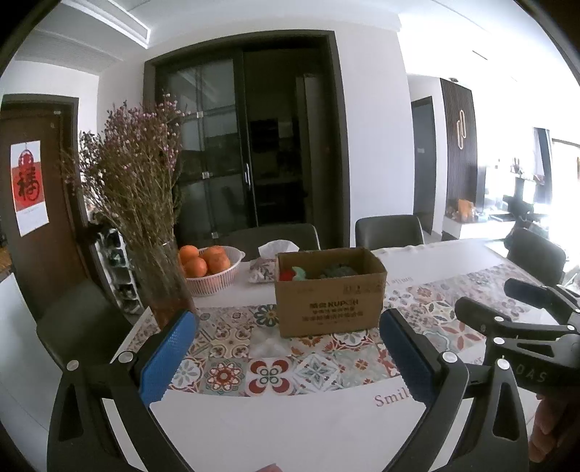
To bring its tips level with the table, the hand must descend 0.301 m.
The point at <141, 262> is 0.222 m above the table.
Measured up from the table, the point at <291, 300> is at 0.112 m.
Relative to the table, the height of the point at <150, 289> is 0.153 m.
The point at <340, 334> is 0.000 m above the table.
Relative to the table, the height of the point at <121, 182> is 0.396 m.
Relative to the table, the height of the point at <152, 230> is 0.285 m.
